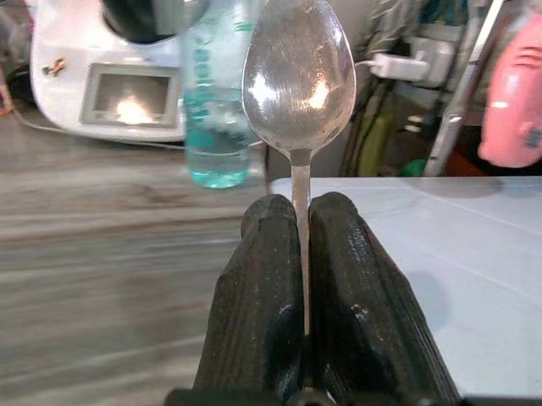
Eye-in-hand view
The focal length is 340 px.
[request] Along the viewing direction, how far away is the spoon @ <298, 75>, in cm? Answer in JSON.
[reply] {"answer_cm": 11.7}
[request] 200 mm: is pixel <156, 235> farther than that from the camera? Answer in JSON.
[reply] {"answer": true}
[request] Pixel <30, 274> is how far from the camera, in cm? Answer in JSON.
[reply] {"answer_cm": 23.4}
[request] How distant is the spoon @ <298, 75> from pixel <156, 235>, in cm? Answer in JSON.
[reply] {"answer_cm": 20.7}
